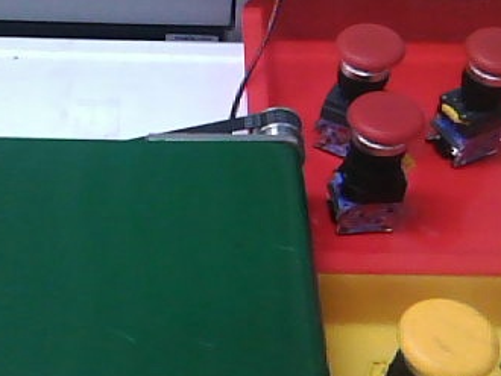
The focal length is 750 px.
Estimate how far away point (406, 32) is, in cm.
53.6
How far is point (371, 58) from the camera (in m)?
0.408
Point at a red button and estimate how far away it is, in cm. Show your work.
Location: (372, 49)
Endpoints: (339, 47), (404, 47)
Size in the image = 404 - 339 = 65 px
Physical size ≈ 3.5 cm
Distance = focal length * physical size / size in the image = 750 * 3.5 / 65 = 40.4 cm
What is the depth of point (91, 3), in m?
0.534
